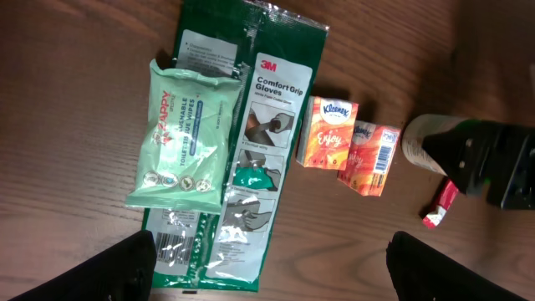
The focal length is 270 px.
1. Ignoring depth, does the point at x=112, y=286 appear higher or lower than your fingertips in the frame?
lower
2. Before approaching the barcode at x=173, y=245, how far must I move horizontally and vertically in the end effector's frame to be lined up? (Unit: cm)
left 9.8; down 13.4
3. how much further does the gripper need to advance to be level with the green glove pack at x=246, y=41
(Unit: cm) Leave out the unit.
20.3
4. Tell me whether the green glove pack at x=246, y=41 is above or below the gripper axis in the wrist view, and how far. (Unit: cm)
up 5.3
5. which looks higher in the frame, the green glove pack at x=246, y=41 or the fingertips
the green glove pack at x=246, y=41
